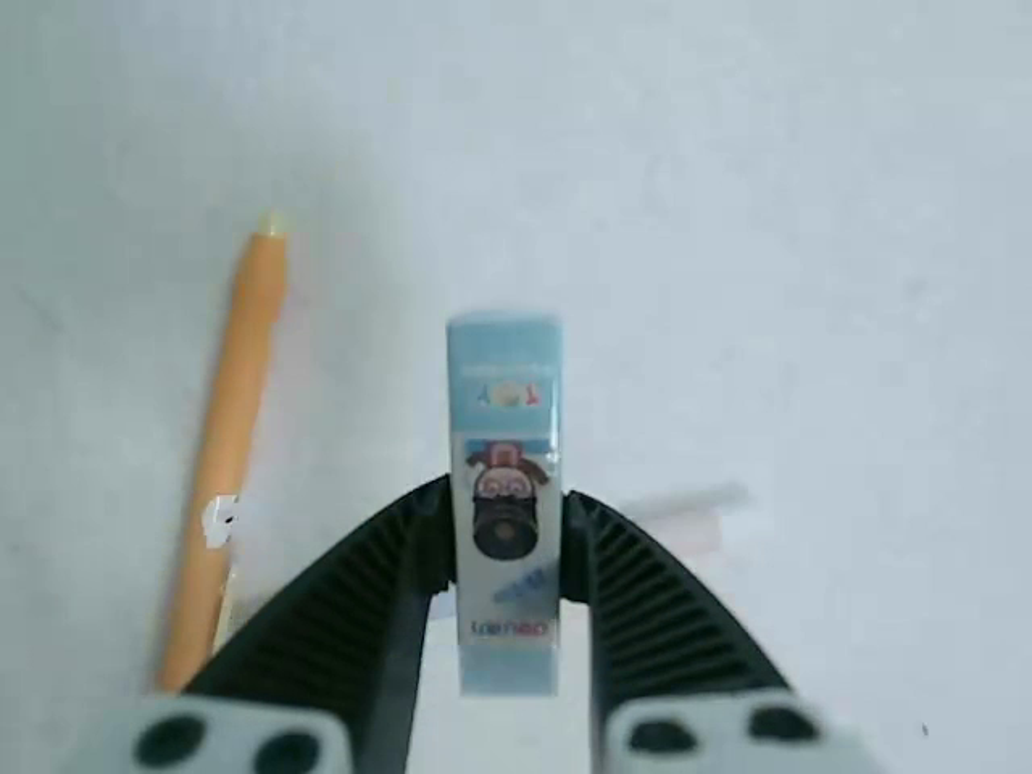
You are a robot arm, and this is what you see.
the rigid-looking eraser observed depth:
12.2 centimeters
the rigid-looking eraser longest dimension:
6.9 centimeters
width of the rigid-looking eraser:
1.9 centimeters
